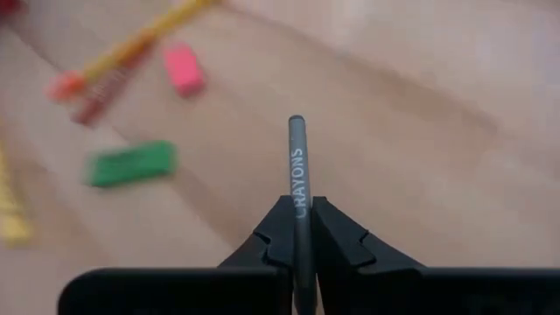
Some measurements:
<question>Which side of the green eraser located at <131, 164>, left or right in the camera view, faces away from the lettered wrapper?
(1) right
(2) left</question>
<answer>2</answer>
<question>Cropping away the upper part of the picture bit by bit, which of the grey crayon or the pink eraser located at <183, 71> is the last to remain?
(1) the grey crayon
(2) the pink eraser</question>
<answer>1</answer>
<question>Assuming x increases rightward, does the green eraser located at <131, 164> have a smaller x-coordinate than the image's centre pixel?
(1) yes
(2) no</question>
<answer>1</answer>
<question>If the pink eraser located at <183, 71> is tapped gently on its right side as the camera sees it, so it shifts a bit, are the lettered wrapper and the pink eraser located at <183, 71> further apart or closer together afterwards?
(1) closer together
(2) further apart</question>
<answer>2</answer>
<question>If an editor dragged the two together until they overlapped, respecting occlusion by depth, which of the pink eraser located at <183, 71> or the grey crayon would get covered?
(1) the pink eraser
(2) the grey crayon</question>
<answer>1</answer>
